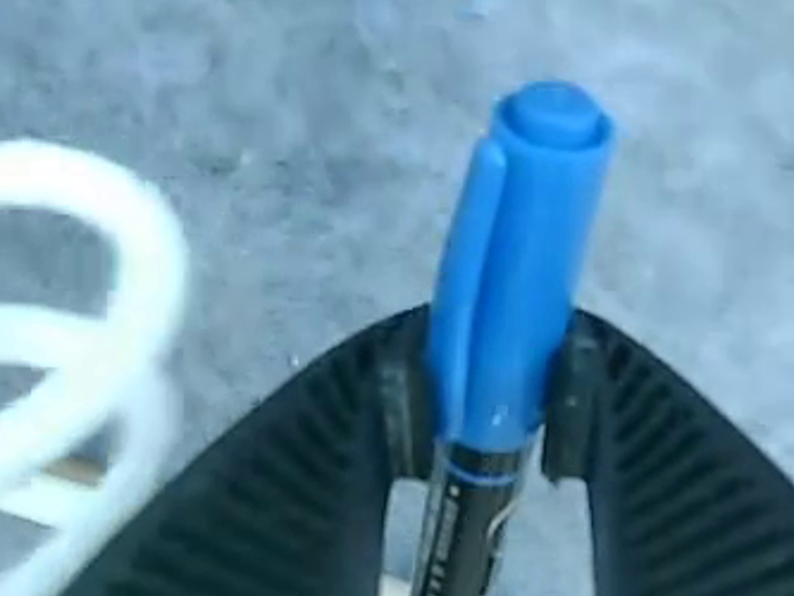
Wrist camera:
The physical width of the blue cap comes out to 1.5 cm.
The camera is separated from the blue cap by 11.6 cm.
